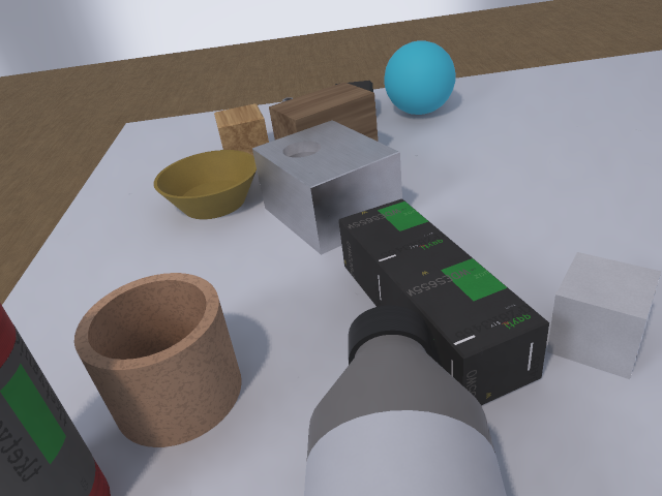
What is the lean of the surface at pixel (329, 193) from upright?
0 degrees
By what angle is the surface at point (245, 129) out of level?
90 degrees
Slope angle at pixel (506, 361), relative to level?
90 degrees
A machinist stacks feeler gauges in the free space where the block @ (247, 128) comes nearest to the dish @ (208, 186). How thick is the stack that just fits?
2 cm
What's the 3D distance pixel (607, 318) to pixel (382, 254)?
9 cm
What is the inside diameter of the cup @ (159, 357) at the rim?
4 cm
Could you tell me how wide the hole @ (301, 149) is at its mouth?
2 cm
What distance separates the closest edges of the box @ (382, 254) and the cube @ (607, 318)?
1 cm
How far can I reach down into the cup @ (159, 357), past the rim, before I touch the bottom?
4 cm
